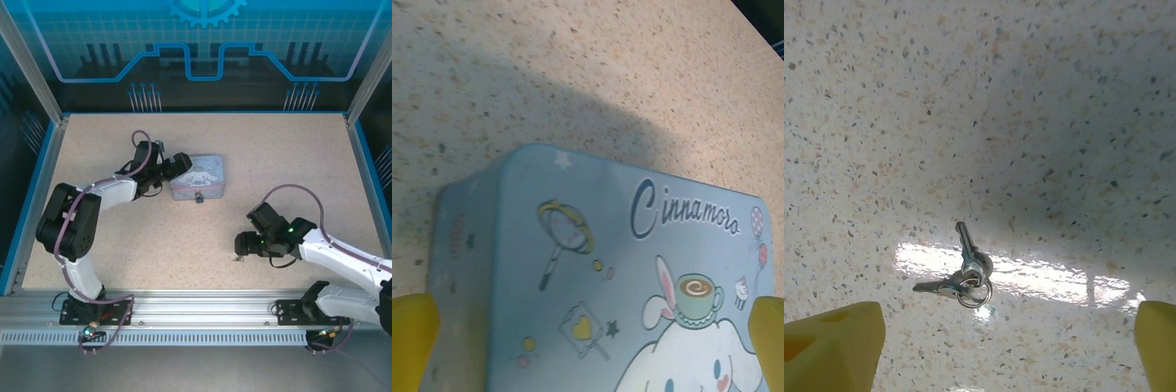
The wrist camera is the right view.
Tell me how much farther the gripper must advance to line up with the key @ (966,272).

0.048 metres

